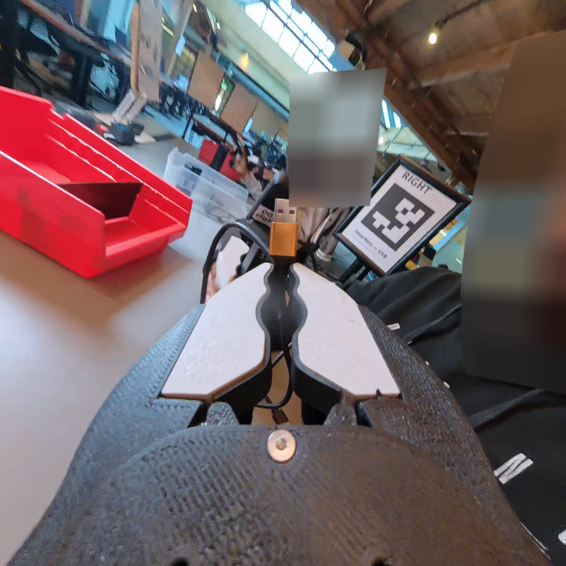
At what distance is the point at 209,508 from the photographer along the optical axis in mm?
41

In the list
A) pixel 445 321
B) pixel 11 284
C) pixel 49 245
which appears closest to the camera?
pixel 11 284

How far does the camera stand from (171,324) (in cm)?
33.1

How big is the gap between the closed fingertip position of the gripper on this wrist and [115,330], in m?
0.245

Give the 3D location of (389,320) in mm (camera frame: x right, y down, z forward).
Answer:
(180, 63, 401)

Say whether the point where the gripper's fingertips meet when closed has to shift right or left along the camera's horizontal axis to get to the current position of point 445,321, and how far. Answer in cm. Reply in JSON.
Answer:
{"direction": "right", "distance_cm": 23.3}

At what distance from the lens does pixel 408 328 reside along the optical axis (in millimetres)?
373

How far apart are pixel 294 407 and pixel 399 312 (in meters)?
0.229

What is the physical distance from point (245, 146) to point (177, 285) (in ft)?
2.896

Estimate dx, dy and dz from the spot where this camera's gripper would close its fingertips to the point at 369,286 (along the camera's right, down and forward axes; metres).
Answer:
(0.182, 0.016, 0.353)

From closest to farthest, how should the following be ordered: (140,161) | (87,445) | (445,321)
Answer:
(87,445) < (445,321) < (140,161)

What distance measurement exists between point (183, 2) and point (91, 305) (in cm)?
733.0

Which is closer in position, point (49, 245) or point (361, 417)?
point (361, 417)

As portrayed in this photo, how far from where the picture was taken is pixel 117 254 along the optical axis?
0.301 m

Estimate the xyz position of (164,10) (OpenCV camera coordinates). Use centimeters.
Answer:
(-245.5, -565.4, 492.6)

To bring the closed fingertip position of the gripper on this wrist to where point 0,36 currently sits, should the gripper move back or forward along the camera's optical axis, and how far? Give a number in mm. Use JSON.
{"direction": "forward", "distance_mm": 1977}

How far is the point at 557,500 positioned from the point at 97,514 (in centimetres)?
32.5

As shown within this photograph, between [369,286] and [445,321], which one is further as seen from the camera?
[369,286]

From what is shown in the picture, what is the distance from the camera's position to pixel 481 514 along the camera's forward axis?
0.041 metres

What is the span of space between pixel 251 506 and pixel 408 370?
5.3cm

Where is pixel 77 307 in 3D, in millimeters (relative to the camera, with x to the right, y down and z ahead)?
(-236, 28, 273)

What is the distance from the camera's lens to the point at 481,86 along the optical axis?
141.46 inches

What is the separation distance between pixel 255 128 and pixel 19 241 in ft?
15.976

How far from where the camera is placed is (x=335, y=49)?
3.680 m

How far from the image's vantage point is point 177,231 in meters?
0.431

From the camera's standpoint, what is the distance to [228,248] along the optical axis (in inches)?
10.88

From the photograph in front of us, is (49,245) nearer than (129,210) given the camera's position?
Yes
